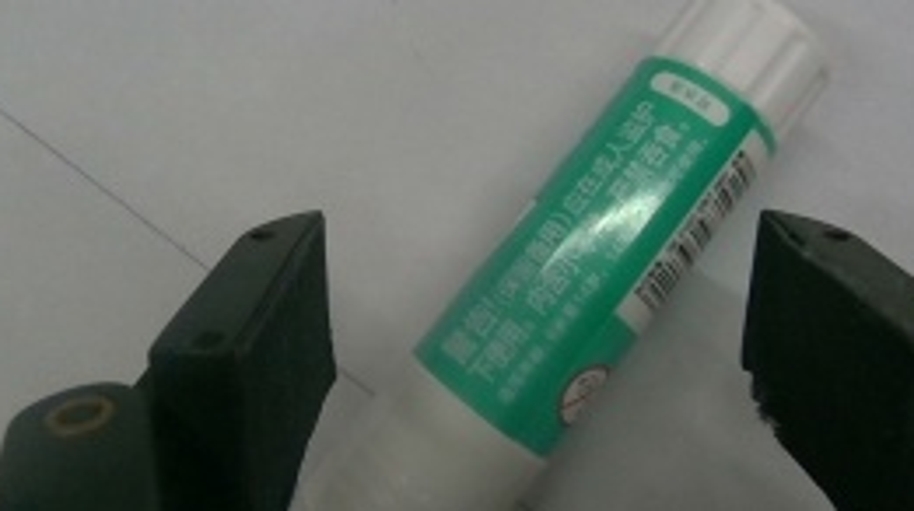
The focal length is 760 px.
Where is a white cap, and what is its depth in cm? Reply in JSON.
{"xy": [737, 36], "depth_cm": 10.6}
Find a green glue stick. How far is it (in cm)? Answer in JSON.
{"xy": [418, 488], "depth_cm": 10.0}
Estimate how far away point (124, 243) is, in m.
0.14
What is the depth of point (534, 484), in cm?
12.1
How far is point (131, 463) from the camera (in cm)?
6.1
